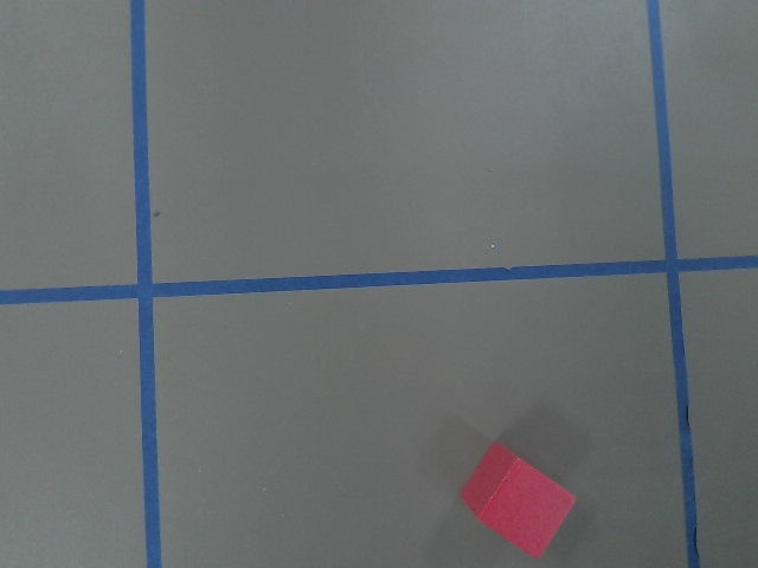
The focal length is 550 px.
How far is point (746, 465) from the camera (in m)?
0.435
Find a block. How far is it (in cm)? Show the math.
Position in the image: (506, 491)
Edges: (474, 471), (557, 528)
Size in pixels = sqrt((557 - 474)^2 + (528 - 471)^2) = 101 px
Real size: about 6.7 cm
Distance = focal length * real size / size in pixels = 550 * 6.7 / 101 = 36.5 cm
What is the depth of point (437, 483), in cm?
41.1
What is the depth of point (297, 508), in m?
0.400
